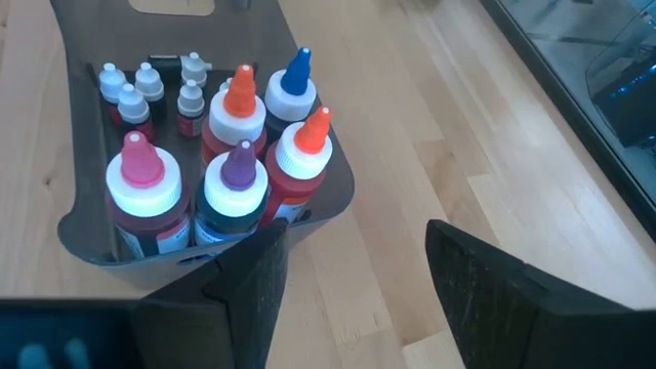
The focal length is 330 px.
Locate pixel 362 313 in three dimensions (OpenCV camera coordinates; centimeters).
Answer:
(2.5, 9.2, 24.1)

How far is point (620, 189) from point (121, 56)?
1.899 ft

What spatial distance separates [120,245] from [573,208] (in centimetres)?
44.7

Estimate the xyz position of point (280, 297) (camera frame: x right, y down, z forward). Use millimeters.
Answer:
(-14, 32, 97)

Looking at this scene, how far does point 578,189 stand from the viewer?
40.5 centimetres

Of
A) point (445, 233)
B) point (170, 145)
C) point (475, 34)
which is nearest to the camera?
point (445, 233)

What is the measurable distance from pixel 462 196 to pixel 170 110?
0.28 metres

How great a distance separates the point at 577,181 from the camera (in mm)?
412

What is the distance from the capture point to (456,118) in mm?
396

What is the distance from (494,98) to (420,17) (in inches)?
6.36

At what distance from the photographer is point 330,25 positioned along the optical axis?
1.330 ft

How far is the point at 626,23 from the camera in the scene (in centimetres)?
184.3

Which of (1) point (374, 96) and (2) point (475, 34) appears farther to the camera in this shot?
(2) point (475, 34)

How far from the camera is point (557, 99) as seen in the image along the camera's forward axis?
495mm

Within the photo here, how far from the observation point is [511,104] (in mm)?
455

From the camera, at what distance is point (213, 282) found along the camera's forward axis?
2.63 inches

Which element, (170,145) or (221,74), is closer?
(170,145)
